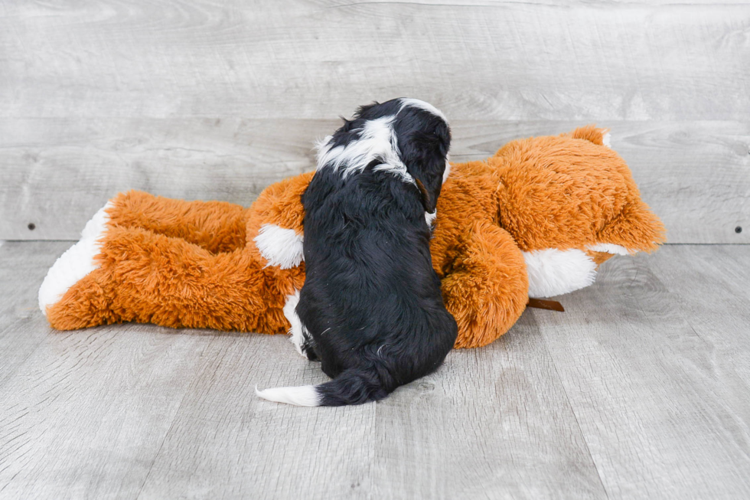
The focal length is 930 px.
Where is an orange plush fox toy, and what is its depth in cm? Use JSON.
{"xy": [264, 264], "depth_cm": 86.7}
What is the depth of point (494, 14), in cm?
100.8
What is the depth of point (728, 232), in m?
1.108
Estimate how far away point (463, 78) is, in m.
1.027
